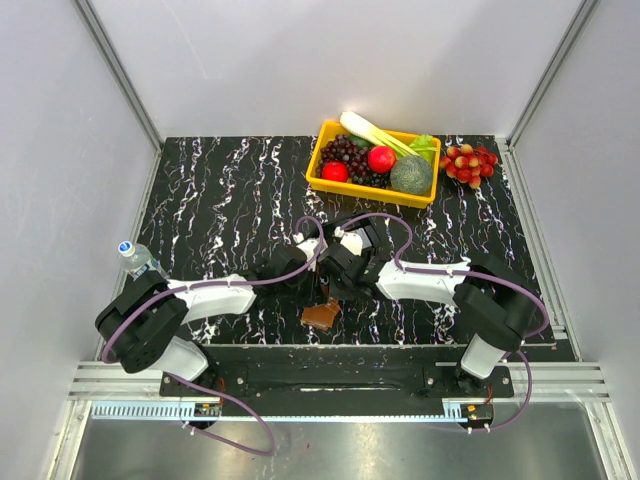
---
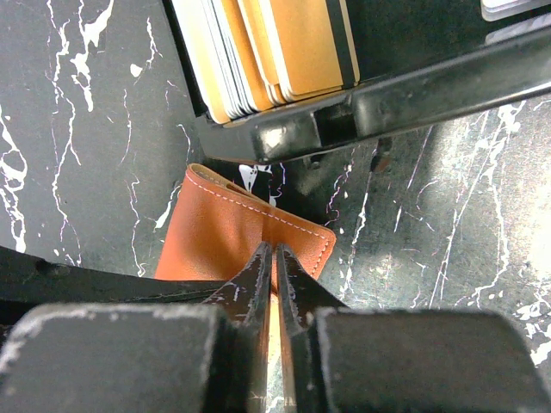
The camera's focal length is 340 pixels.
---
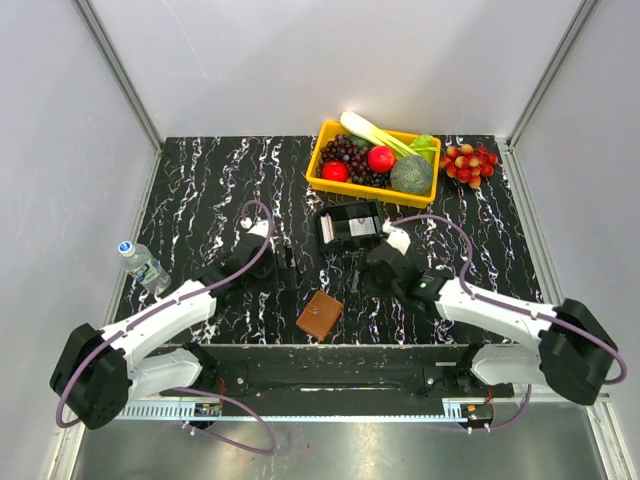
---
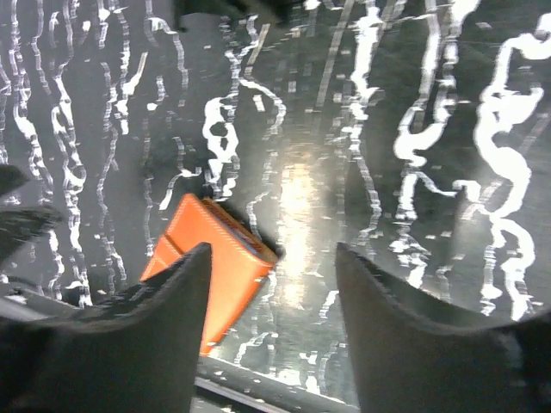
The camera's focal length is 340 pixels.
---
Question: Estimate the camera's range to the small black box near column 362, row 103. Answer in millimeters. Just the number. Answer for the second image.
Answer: 58

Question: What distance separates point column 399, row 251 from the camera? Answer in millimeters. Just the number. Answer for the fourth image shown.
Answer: 201

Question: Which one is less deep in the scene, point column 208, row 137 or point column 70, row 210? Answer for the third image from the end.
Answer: point column 208, row 137

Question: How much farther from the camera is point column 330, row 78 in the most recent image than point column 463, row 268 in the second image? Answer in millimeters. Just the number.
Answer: 57

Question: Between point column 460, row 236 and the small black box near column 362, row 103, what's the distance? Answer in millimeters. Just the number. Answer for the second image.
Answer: 104

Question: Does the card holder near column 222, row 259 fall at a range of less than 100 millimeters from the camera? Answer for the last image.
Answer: no

